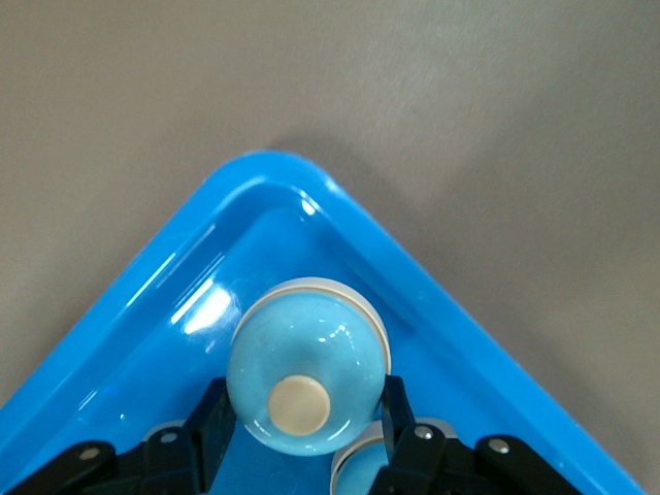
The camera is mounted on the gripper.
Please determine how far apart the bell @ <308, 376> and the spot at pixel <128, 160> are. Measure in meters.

0.151 meters

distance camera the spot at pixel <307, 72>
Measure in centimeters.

19.2 centimeters

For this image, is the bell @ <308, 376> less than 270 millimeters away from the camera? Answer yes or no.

yes

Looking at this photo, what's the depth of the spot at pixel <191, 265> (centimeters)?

18.6 centimeters

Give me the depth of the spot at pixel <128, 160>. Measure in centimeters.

20.3 centimeters

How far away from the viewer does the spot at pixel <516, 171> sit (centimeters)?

19.2 centimeters

